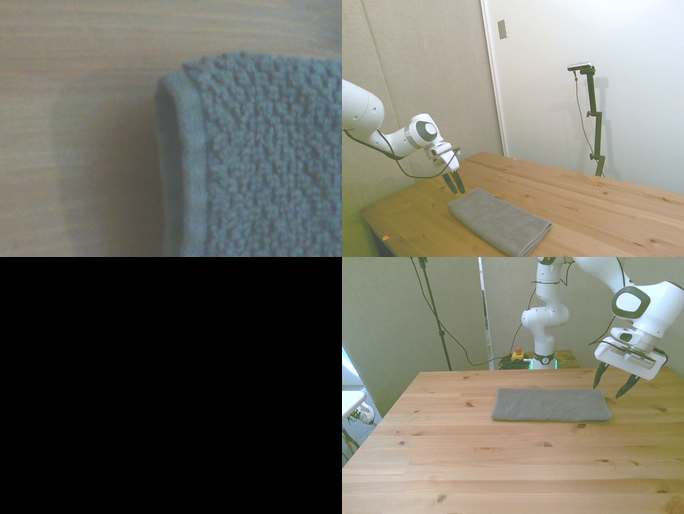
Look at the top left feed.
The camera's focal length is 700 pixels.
Query: how far away is point (203, 180) from the camera in this shot
(Unit: centimeters) No need to be exact.
Result: about 18 cm
Query: Point (282, 33) and point (211, 123): which of them is farther from the lens?
Result: point (282, 33)
Query: How far into the scene is the towel @ (339, 230), counting from the camera? (Unit: centimeters) No need to be exact.
Result: about 20 cm
Query: At what distance from the camera does point (326, 63) appear? (Unit: centimeters) No need to be exact.
Result: about 20 cm
Query: What is the true 3D distance from point (326, 63) to the towel @ (339, 230)? (Unit: centimeters) No need to be exact.
Result: about 5 cm
Query: From the camera, how far is point (194, 152)? (Unit: centimeters) No need to be exact.
Result: about 18 cm
Query: How far is point (69, 74) from me, looking through this camera? (Unit: centimeters) No need to be exact.
Result: about 19 cm
